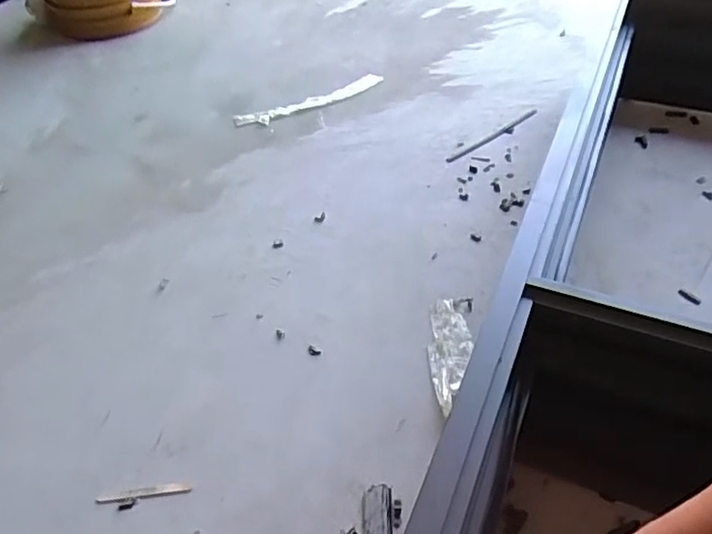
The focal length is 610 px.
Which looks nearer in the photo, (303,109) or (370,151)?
(370,151)

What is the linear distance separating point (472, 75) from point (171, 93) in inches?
29.69

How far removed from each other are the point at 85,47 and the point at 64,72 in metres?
0.155

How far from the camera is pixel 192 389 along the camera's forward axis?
2.691 feet

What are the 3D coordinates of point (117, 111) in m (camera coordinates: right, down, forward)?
(-0.585, -0.381, 1.478)

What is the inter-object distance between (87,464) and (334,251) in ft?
1.630

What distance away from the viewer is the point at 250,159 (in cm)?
126.1

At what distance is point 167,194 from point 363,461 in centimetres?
67.5

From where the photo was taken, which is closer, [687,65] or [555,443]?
[555,443]

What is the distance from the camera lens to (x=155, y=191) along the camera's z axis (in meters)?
1.161

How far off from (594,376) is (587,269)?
0.316 m

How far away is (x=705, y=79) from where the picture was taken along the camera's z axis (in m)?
1.255

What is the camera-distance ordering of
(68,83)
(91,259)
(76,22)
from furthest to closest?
(76,22) > (68,83) > (91,259)

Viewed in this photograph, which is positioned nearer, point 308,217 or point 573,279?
point 573,279

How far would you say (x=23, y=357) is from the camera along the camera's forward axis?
86.7 centimetres

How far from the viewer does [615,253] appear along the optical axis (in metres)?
0.971

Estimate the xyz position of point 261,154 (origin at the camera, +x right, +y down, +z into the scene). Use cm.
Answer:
(-20.1, -23.7, 127.7)

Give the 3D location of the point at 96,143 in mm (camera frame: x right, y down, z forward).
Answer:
(-582, -276, 1345)

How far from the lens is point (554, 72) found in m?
1.496

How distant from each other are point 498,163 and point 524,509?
725 millimetres

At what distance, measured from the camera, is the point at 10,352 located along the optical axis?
2.872ft

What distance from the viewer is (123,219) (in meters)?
1.097

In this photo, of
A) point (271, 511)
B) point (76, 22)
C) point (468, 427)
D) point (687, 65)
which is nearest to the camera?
point (468, 427)
